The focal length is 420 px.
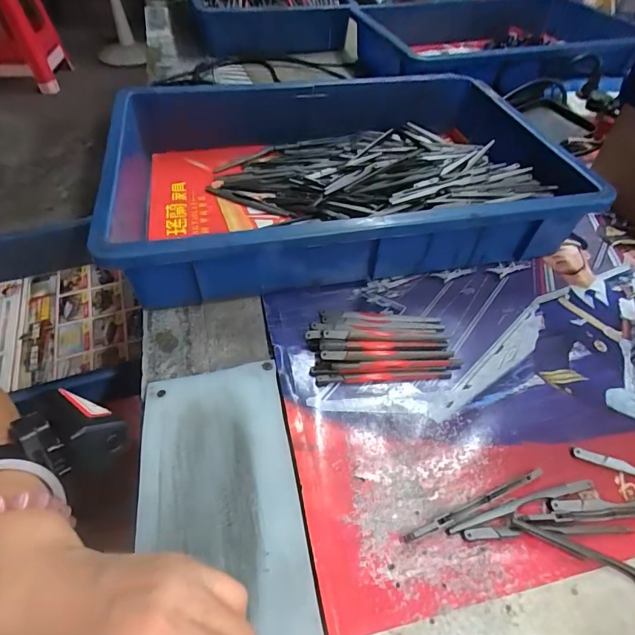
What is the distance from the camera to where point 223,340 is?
0.337 meters

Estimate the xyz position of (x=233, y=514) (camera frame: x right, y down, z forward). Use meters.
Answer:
(-0.049, 0.116, 0.246)

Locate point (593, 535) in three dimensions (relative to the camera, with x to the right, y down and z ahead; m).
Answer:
(0.166, 0.130, 0.251)

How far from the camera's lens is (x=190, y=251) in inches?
11.77

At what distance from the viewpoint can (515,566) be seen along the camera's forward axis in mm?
240

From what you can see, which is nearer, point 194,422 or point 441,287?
point 194,422

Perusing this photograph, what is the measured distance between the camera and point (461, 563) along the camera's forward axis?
240mm

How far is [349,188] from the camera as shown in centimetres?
43.8

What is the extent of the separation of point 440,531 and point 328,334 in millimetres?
152

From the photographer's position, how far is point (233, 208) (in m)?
0.454

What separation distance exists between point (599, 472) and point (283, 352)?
23.2 centimetres

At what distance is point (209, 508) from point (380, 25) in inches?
39.11

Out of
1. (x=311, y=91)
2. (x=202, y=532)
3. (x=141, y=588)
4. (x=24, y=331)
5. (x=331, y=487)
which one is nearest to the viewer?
(x=141, y=588)

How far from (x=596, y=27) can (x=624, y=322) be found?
2.780 ft

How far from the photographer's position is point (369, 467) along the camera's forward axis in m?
0.274

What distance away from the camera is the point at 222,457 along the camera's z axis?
26.6 centimetres

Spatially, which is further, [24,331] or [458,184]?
[24,331]

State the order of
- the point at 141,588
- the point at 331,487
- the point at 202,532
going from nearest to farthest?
the point at 141,588 < the point at 202,532 < the point at 331,487

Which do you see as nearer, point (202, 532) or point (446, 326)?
point (202, 532)

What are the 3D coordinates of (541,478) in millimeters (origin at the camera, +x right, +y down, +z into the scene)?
(146, 105, 272)

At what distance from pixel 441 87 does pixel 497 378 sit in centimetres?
41.1

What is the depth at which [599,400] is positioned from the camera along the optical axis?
12.45 inches

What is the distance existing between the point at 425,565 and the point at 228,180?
0.418 meters
